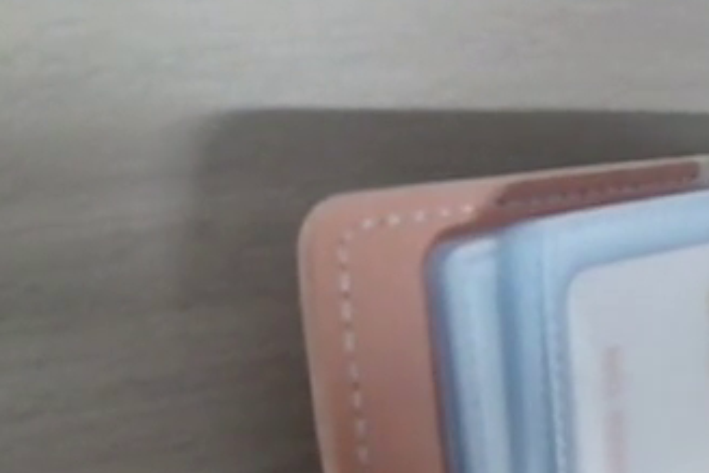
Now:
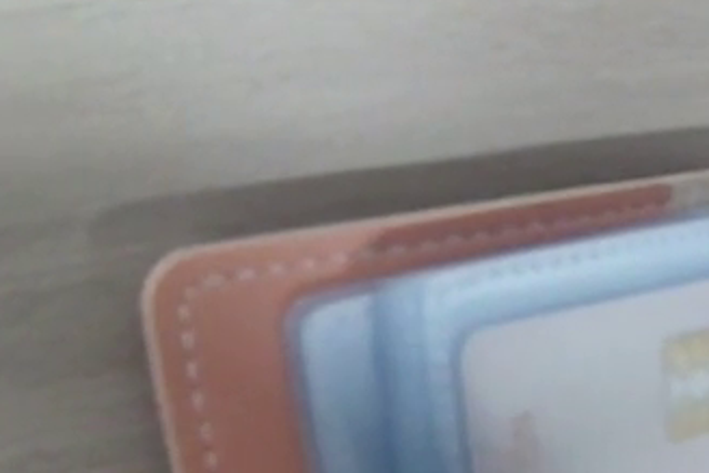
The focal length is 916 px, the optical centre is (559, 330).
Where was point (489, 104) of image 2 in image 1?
[525, 90]
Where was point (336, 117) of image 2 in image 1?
[400, 94]
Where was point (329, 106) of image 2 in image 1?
[395, 84]
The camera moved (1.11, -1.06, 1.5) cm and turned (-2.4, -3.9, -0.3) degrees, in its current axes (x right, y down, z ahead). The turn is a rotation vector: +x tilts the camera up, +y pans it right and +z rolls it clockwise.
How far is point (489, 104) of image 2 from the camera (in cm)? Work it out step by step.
Same point in image 1: (525, 90)
Lens distortion: small
Without the rotation = (525, 90) rotated by (2.4, 3.9, 0.3) degrees = (589, 49)
Disparity in x = 589 − 489 = 100 px
Pixels from centre = 589 − 559 = 30 px
Depth = (focal length × move right − pixels from centre × move ahead) ÷ disparity = (916 × 1.11 − 30 × 1.5) ÷ 100 = (1016.76 − 45) ÷ 100 = 971.76 ÷ 100 = 9.7 cm
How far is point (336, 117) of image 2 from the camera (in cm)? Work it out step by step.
Same point in image 1: (400, 94)
Lens distortion: too large to triangulate
Depth ≈ 8.8 cm
